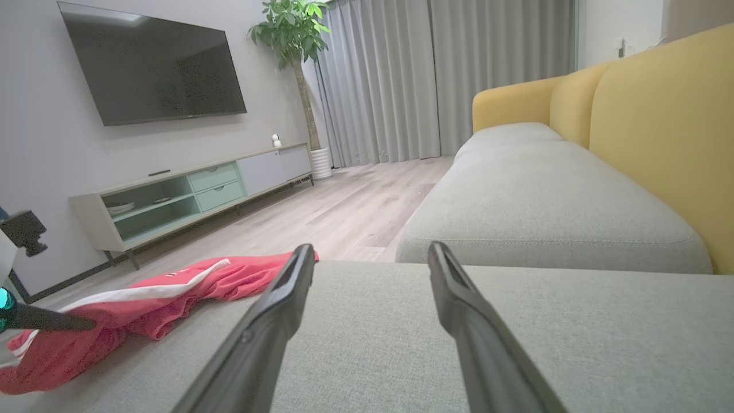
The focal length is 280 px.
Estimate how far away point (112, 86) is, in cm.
178.2
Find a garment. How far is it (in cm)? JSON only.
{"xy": [139, 310], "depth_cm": 36.4}
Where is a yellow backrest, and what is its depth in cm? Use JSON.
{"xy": [663, 96], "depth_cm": 63.3}
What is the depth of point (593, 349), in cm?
23.2
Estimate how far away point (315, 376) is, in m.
0.260
